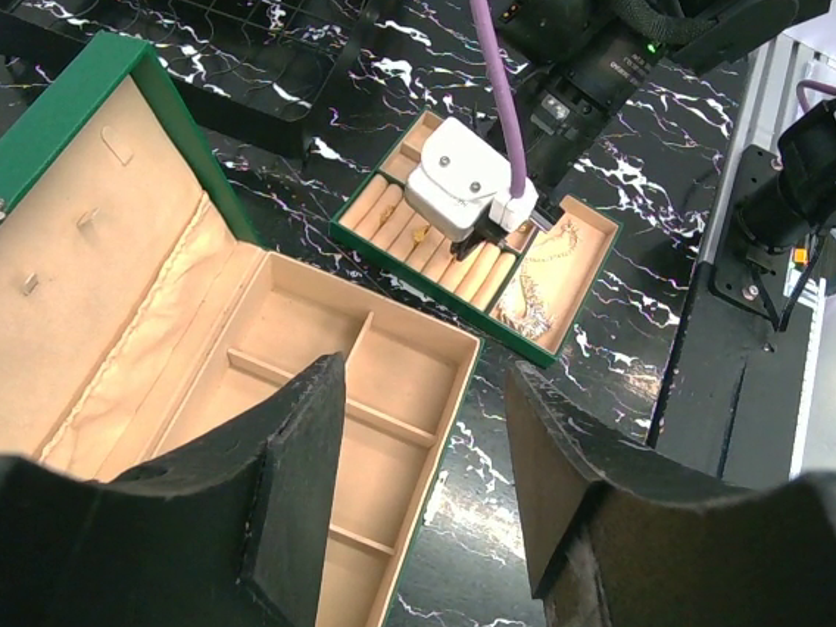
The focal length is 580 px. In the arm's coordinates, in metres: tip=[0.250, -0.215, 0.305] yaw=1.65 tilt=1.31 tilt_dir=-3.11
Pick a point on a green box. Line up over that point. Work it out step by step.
Green box: at (401, 159)
Spot straight below the gripper: (358, 499)
Offset right in the image ~ 0.019 m
Offset up in the image ~ 0.296 m
Image right, in the arm's axes = (cos(yaw), sin(yaw)) = (cos(1.65), sin(1.65)) = (-0.079, 0.997)
Image up, in the arm's axes = (-sin(yaw), cos(yaw)) = (-0.997, -0.079)
Move = offset right * image right + offset up * image up = 0.019 * (-0.079, 0.997) + 0.296 * (-0.997, -0.079) = (-0.297, -0.004) m
Goal = tip + move = (0.250, -0.215) + (-0.297, -0.004) = (-0.047, -0.219) m
Distance to move = sqrt((-0.297)**2 + (-0.004)**2) = 0.297 m
Lined up before moving (within 0.02 m)? 0.297 >= 0.02, so no
